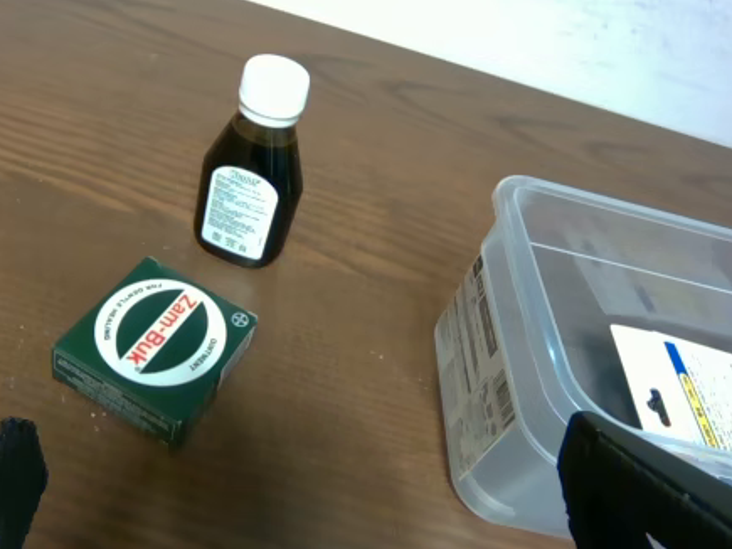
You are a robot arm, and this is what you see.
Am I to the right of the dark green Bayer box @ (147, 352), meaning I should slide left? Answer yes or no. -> Yes.
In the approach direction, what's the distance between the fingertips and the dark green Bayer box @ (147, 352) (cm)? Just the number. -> 11.6
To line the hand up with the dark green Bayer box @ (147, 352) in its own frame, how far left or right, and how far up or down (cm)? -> 5.9 left and 6.7 down
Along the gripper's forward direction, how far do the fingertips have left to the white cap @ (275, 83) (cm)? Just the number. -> 17.9
